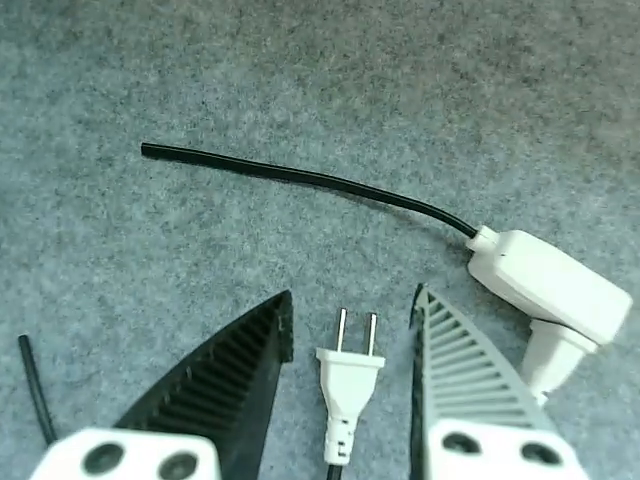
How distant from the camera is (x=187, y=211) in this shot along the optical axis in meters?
0.169

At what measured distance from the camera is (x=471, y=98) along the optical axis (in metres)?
0.184

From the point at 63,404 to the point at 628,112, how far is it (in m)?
0.246

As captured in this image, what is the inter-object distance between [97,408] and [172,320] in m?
0.039

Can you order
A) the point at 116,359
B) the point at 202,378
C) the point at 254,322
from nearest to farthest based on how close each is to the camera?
the point at 202,378
the point at 254,322
the point at 116,359

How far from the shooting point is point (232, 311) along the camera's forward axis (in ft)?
0.546

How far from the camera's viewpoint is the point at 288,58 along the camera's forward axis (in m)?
0.179

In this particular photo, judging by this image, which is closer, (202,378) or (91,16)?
(202,378)

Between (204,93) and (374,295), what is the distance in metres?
0.102

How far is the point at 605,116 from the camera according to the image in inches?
7.38

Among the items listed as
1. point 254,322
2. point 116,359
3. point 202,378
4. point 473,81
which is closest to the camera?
point 202,378

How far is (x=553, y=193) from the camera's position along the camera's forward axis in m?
0.182

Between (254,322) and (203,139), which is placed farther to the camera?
(203,139)

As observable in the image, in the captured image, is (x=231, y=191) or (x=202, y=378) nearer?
(x=202, y=378)

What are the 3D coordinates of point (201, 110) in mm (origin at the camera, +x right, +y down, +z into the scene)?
(-46, -50, 174)

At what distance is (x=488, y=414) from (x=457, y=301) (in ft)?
0.306

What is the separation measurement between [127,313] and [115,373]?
0.021 m

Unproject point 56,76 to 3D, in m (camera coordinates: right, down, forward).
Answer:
(-0.100, -0.062, 0.171)

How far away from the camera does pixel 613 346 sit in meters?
0.177

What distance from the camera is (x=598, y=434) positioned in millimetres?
172

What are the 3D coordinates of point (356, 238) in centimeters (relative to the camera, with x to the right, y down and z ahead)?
(1.4, -0.1, 17.3)

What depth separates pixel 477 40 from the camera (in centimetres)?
18.7

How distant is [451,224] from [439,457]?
11.0cm
